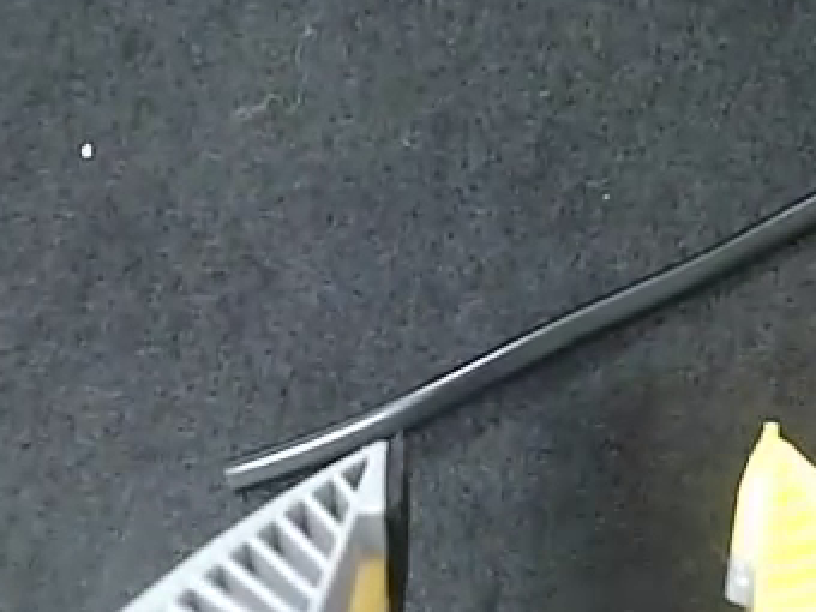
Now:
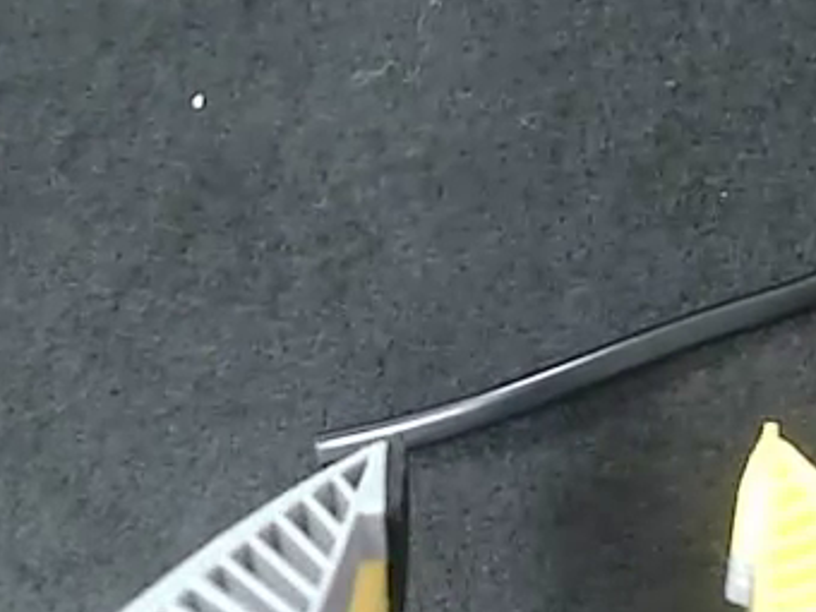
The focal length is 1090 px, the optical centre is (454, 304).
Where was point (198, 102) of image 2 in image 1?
[86, 151]
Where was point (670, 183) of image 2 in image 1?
[553, 191]
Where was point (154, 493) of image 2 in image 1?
[71, 543]
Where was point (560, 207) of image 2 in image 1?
[448, 224]
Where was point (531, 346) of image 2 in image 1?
[430, 364]
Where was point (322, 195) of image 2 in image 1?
[215, 232]
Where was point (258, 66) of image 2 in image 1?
[142, 110]
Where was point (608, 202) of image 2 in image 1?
[494, 215]
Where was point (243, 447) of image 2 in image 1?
[156, 489]
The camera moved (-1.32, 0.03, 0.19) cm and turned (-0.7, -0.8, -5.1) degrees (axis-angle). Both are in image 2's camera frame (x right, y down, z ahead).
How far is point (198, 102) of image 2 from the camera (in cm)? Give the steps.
Match in image 1: (86, 151)
Lens distortion: small
Corrected for the turn = (86, 151) rotated by (0.7, 0.8, 5.1) degrees = (118, 107)
Disparity in x = 118 − 198 = -80 px
Pixels from centre = 118 − 454 = -336 px
Depth = (focal length × move right − pixels from centre × move ahead) / disparity = (1090 × (-1.32) − (-336) × 0.19) / (-80) = (-1438.8 − (-63.84)) / (-80) = -1374.96 / (-80) = 17.2 cm
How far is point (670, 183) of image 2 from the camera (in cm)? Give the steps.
Match in image 1: (553, 191)
Lens distortion: small
Corrected for the turn = (553, 191) rotated by (0.7, 0.8, 5.1) degrees = (579, 187)
Disparity in x = 579 − 670 = -91 px
Pixels from centre = 579 − 454 = 125 px
Depth = (focal length × move right − pixels from centre × move ahead) / disparity = (1090 × (-1.32) − 125 × 0.19) / (-91) = (-1438.8 − 23.75) / (-91) = -1462.55 / (-91) = 16.1 cm
